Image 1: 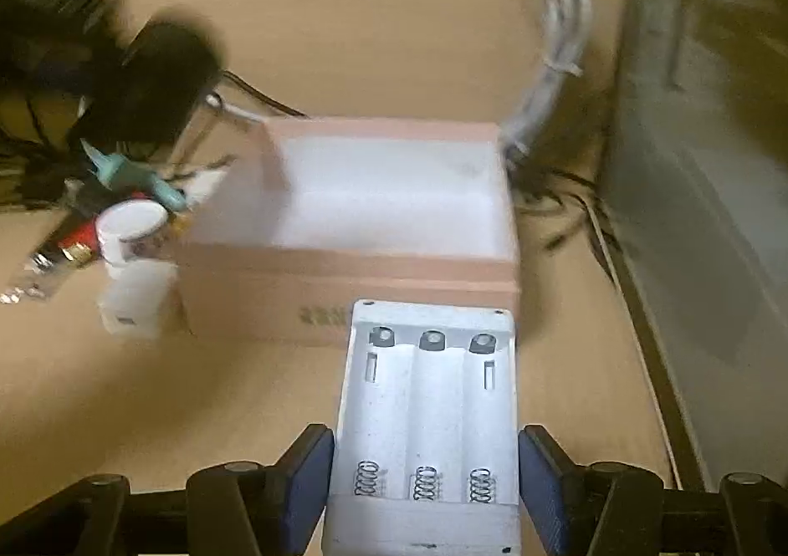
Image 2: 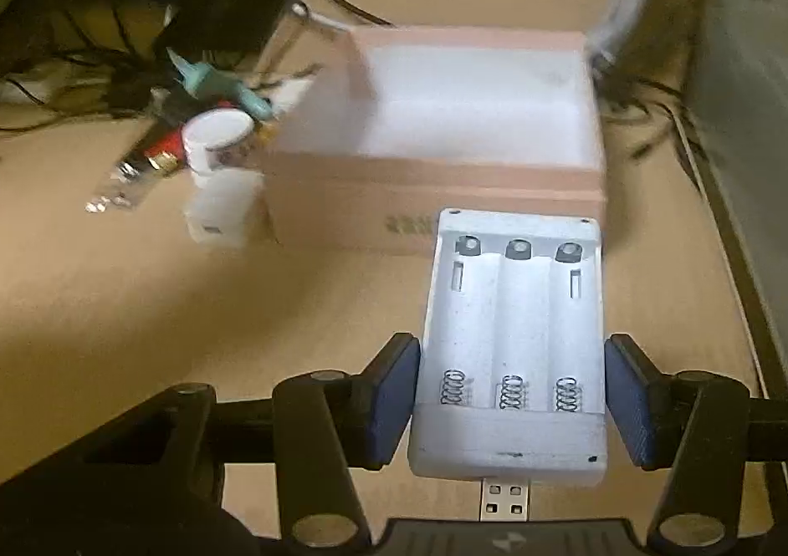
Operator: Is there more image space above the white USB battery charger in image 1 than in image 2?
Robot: yes
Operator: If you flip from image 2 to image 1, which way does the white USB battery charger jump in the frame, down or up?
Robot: down
